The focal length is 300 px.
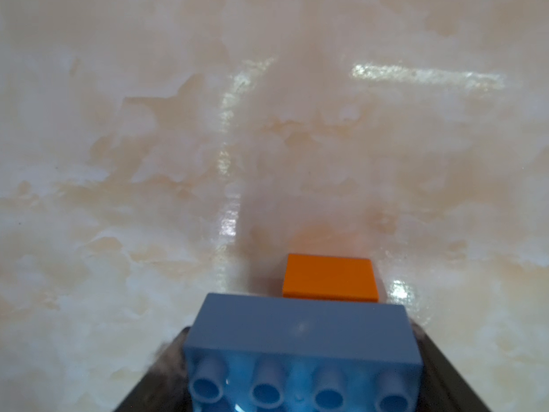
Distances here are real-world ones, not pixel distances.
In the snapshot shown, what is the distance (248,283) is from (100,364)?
0.263ft

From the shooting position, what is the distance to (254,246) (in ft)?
0.355

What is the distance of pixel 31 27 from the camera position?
86 mm

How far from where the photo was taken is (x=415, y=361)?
0.241ft

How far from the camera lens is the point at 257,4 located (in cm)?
7.7

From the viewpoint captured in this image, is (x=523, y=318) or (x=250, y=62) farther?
(x=523, y=318)

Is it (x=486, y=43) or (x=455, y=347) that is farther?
(x=455, y=347)

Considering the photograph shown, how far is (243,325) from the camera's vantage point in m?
0.083

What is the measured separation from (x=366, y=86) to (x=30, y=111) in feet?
0.343

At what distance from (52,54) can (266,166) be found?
0.070m

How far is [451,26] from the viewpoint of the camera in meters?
0.074

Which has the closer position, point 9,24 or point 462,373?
point 9,24

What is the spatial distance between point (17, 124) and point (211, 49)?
6.8 centimetres

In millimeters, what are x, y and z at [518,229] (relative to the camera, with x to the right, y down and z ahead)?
(80, 7, 95)

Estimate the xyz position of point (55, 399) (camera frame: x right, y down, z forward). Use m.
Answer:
(-0.102, 0.084, 0.155)

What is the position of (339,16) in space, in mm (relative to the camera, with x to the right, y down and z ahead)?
(18, -48, 76)

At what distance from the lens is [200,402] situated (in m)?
0.085

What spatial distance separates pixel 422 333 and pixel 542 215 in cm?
5.3

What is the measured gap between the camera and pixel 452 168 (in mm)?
89

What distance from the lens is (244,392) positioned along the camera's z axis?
8.1 centimetres

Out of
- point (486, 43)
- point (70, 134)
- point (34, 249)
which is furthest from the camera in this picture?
point (34, 249)

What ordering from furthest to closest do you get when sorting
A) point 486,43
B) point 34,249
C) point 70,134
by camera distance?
point 34,249 > point 70,134 > point 486,43

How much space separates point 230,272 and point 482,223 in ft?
0.289
